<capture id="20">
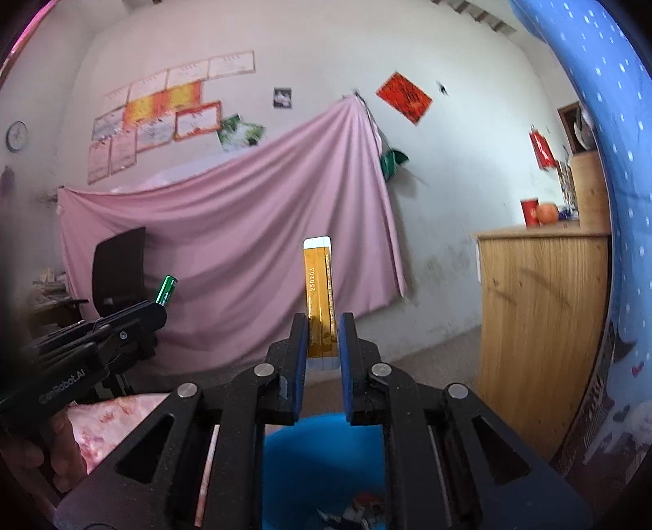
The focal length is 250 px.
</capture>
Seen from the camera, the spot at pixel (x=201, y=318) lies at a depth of 107.0 centimetres.
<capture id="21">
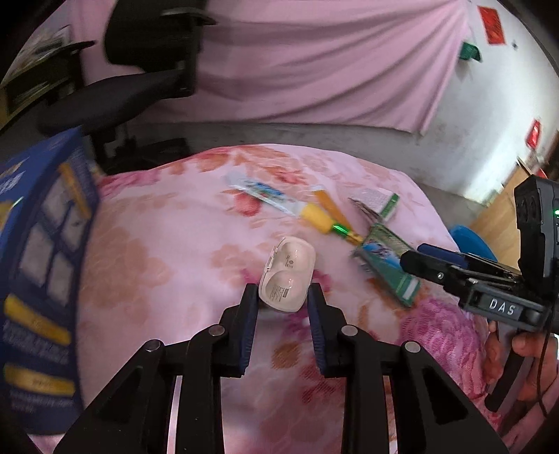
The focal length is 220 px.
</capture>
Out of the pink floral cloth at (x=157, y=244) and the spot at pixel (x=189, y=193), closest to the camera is the pink floral cloth at (x=157, y=244).
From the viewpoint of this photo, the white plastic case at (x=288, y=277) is 12.5 centimetres away.
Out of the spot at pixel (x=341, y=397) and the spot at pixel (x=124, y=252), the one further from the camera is the spot at pixel (x=124, y=252).
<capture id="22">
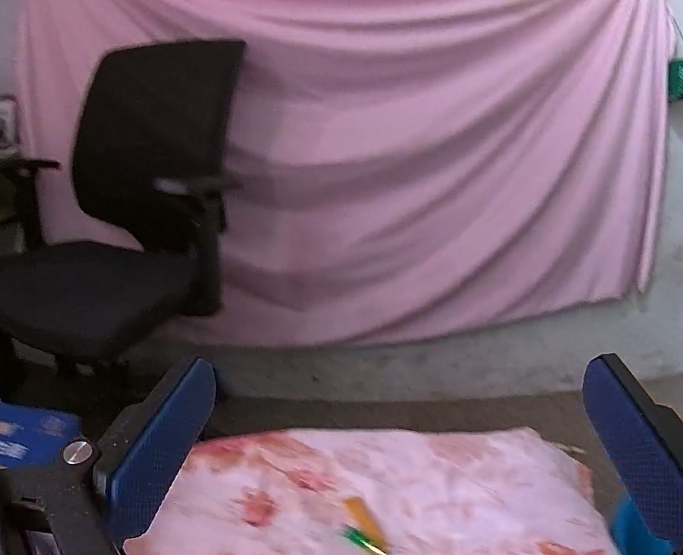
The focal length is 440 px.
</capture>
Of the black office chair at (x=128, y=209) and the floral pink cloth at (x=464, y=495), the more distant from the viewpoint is the black office chair.
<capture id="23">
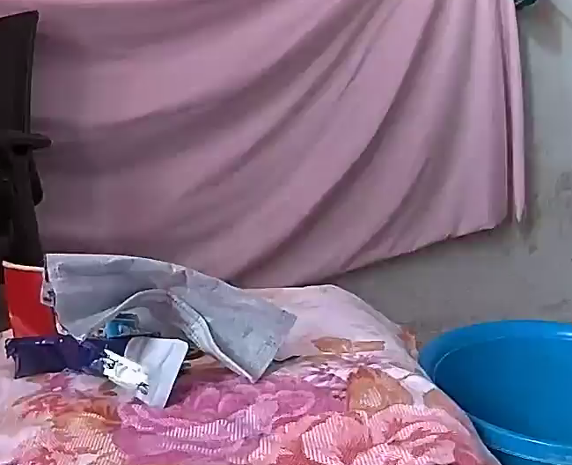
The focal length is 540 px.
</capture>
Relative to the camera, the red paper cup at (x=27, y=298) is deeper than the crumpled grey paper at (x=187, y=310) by 5.3 centimetres.
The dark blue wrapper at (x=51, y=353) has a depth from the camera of 34.6 centimetres.
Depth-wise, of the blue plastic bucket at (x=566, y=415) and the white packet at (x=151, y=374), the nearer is the white packet.
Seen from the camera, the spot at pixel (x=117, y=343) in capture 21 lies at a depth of 7.9 centimetres.
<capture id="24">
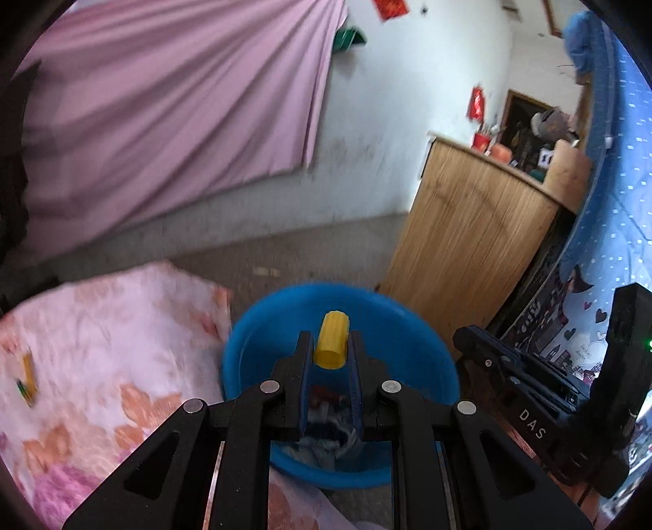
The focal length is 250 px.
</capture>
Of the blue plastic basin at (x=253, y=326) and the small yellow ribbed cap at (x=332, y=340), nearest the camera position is the small yellow ribbed cap.
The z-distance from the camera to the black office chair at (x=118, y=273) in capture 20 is 87.5 centimetres.
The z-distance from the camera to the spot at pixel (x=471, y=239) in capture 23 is 146.0 centimetres.
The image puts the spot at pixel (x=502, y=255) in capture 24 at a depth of 53.6 centimetres.
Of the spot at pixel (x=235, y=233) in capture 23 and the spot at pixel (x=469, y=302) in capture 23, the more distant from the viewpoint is the spot at pixel (x=469, y=302) in capture 23.
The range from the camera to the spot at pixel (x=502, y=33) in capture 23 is 129.6 centimetres.
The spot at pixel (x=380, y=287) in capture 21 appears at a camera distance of 14.3 centimetres.
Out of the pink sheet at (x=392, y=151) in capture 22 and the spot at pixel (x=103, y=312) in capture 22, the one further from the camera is the pink sheet at (x=392, y=151) in capture 22.
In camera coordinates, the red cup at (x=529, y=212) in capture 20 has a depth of 55.2 centimetres.
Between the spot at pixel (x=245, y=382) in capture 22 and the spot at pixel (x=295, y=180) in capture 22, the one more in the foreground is the spot at pixel (x=295, y=180) in capture 22.
